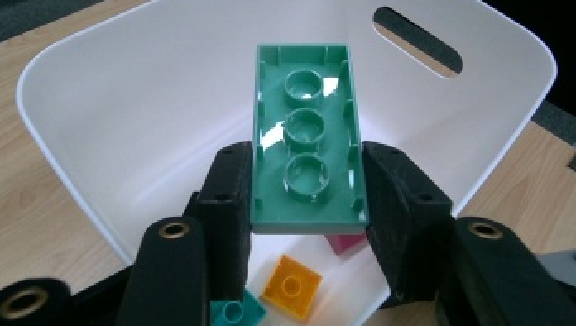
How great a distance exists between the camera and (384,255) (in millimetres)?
88

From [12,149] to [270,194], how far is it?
0.955ft

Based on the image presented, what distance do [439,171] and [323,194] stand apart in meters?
0.240

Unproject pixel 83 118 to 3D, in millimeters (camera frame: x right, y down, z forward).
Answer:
(-115, -25, 195)

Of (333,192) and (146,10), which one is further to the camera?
(146,10)

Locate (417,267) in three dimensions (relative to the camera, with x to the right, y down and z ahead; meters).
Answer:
(0.028, 0.022, 0.078)

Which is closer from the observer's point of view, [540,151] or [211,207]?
[211,207]

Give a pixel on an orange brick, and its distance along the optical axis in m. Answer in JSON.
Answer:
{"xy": [292, 285], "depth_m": 0.248}

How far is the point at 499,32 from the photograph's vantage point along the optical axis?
0.237m

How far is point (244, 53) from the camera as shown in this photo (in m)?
0.278

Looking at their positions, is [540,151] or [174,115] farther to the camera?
[540,151]

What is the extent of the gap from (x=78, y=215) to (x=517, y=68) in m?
0.328

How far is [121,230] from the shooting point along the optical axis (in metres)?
0.241

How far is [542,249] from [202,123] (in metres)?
0.309

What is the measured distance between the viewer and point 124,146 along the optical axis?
0.239 meters

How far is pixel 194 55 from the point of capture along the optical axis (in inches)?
9.40

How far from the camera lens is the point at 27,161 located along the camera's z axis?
0.285 metres

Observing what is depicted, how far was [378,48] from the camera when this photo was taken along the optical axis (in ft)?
1.006

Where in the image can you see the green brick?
[305,141]
